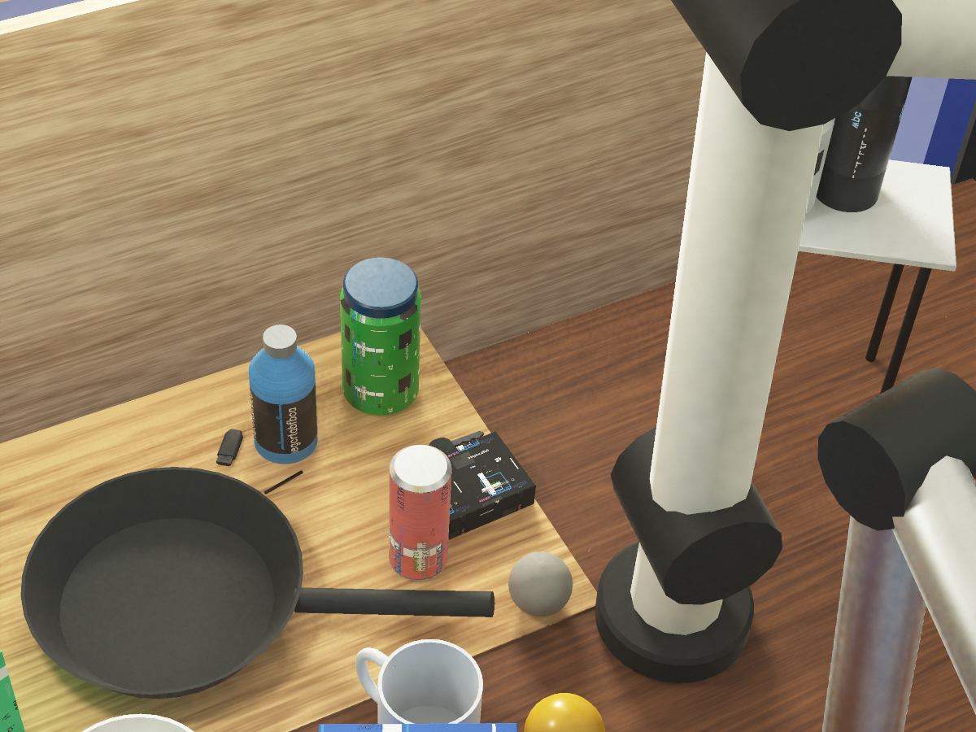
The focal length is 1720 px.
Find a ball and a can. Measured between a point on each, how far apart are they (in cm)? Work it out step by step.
Ball: pixel (540, 584), depth ~ 148.1 cm
Can: pixel (419, 511), depth ~ 146.2 cm
Gap in the image plane ~ 12.2 cm
Depth gap = 148.1 - 146.2 = 1.9 cm
Distance = sqrt(gap in the image plane**2 + depth gap**2) = sqrt(12.2**2 + 1.9**2) = 12.3 cm
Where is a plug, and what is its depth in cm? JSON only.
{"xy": [229, 447], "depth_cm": 162.6}
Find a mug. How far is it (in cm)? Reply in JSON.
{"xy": [424, 683], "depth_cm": 142.4}
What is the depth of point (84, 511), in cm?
153.4
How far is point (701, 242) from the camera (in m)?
1.152
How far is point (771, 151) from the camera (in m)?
1.073
